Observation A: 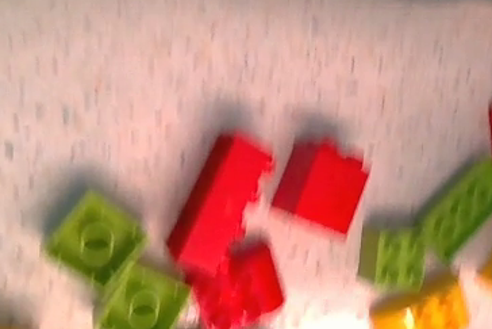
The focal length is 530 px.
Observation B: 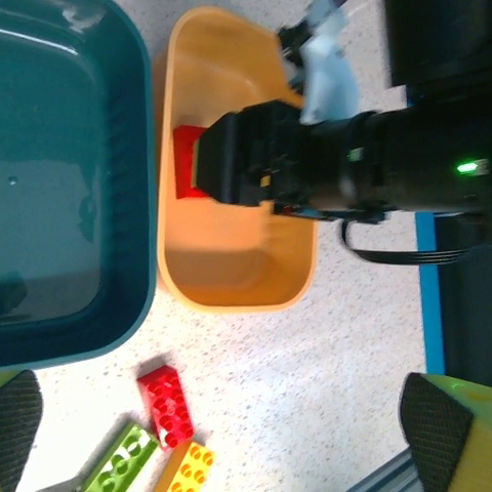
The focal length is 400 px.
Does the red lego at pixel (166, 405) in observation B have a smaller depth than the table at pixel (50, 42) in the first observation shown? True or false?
false

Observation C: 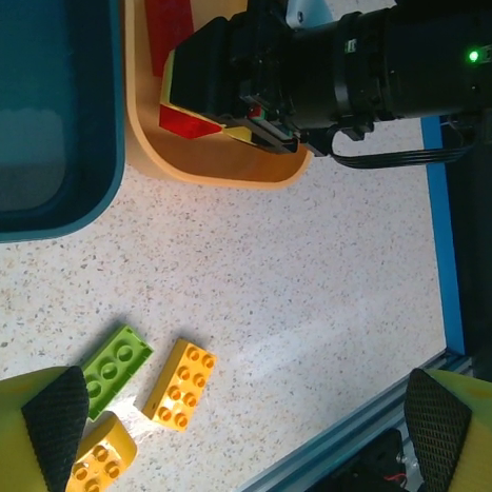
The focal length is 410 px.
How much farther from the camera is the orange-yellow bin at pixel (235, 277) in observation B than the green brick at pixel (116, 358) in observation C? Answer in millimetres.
99

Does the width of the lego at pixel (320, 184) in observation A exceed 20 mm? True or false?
true

